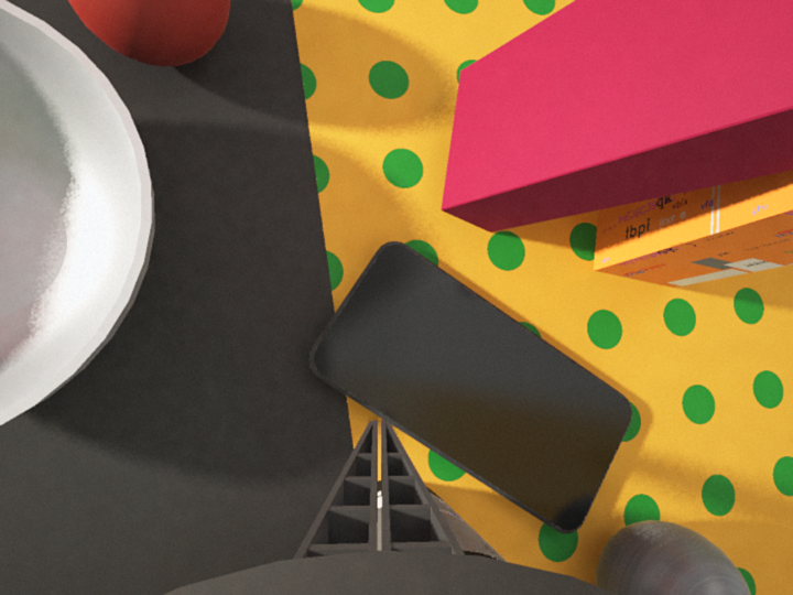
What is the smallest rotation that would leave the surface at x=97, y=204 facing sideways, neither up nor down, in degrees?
54
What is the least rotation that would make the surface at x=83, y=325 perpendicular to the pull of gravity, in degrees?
45
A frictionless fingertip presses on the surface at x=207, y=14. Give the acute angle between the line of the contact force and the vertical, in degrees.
77
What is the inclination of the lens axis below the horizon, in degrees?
76
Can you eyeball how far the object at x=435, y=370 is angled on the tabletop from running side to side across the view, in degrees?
33
